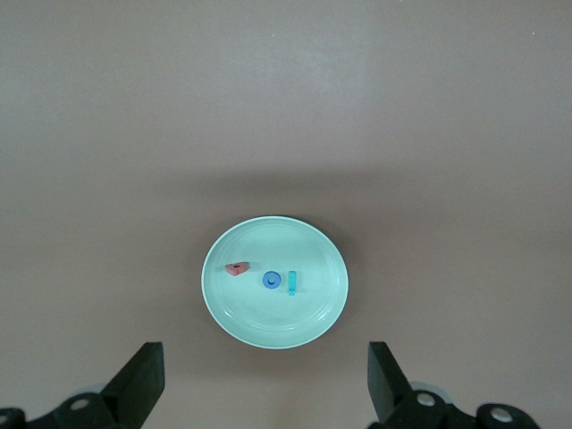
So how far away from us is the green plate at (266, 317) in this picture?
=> 19.6 inches
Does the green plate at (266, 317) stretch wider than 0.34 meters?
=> no
